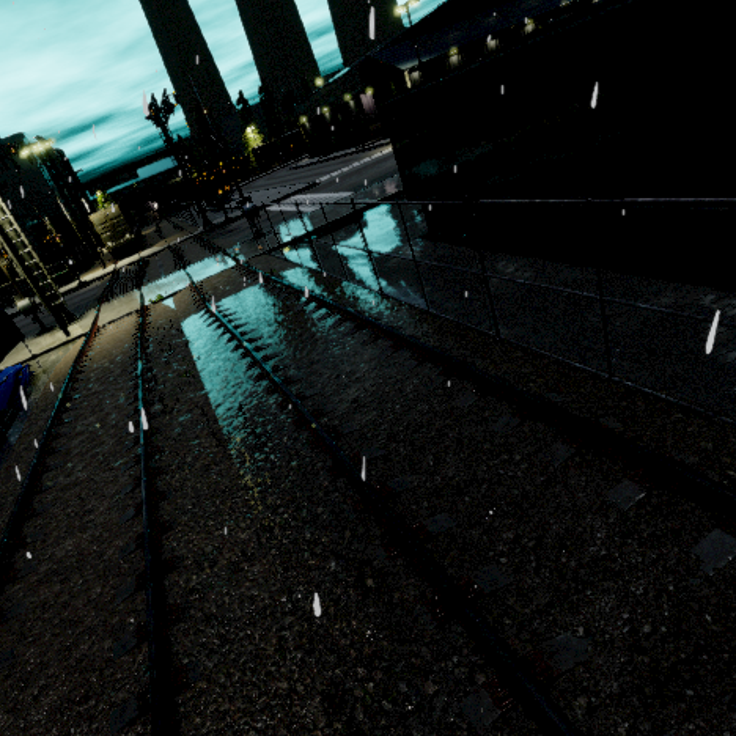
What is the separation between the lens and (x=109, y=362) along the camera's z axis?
13.9 m

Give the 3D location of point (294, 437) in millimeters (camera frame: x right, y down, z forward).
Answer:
(-1032, 981, 6914)

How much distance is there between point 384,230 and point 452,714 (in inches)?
687

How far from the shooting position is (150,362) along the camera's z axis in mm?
12383

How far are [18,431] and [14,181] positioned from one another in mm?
65493

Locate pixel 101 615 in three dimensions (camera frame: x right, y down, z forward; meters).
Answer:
(-2.82, 2.61, 4.98)

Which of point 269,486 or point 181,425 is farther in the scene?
point 181,425

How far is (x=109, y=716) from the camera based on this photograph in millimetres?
3903

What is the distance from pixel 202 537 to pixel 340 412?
2.53 meters

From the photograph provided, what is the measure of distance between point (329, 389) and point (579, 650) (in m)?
5.22

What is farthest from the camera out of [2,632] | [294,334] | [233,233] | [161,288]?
[233,233]

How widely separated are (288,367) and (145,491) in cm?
358

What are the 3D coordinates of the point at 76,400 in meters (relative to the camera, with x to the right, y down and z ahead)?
(-7.16, 0.79, 11.78)

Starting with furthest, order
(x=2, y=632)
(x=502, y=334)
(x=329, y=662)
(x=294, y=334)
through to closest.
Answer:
(x=294, y=334), (x=502, y=334), (x=2, y=632), (x=329, y=662)

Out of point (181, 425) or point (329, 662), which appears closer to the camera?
point (329, 662)

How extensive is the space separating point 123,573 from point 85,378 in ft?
31.0

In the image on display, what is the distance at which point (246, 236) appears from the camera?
29586 millimetres

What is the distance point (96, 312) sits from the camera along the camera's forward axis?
21704 millimetres

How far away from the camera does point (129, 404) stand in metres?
10.3

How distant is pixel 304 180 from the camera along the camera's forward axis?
51957mm

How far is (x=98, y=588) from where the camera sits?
5.37 m

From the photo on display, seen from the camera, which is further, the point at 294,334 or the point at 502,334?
the point at 294,334

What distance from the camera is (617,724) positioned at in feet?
9.68
